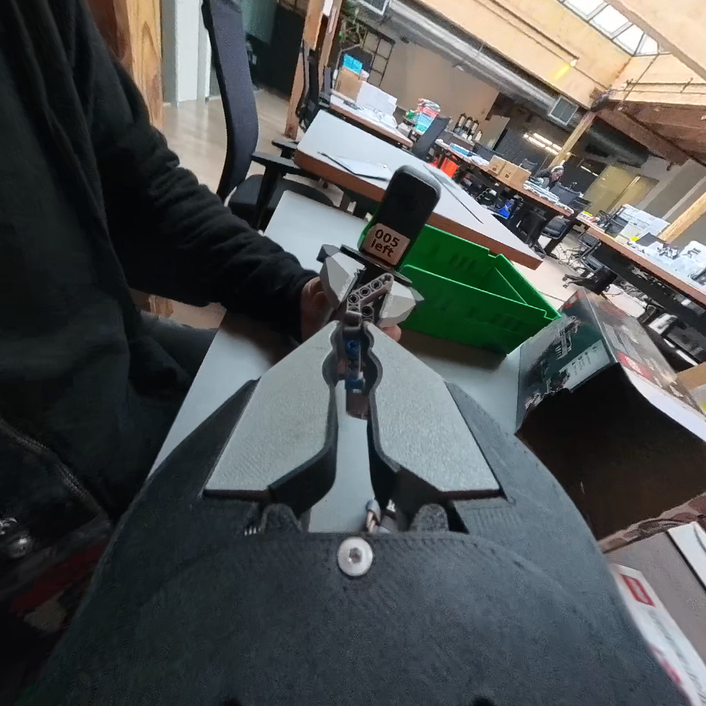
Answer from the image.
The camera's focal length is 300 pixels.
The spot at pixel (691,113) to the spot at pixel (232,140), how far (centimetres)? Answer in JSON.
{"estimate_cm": 791.4}
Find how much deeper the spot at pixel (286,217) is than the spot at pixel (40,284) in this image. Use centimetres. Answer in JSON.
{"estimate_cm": 40.9}
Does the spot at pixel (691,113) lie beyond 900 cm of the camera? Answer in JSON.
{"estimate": false}
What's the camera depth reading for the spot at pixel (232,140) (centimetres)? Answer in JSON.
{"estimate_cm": 99.4}
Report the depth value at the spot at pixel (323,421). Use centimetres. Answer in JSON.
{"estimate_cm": 8.1}
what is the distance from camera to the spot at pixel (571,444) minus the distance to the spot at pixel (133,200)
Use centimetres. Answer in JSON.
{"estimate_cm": 11.4}
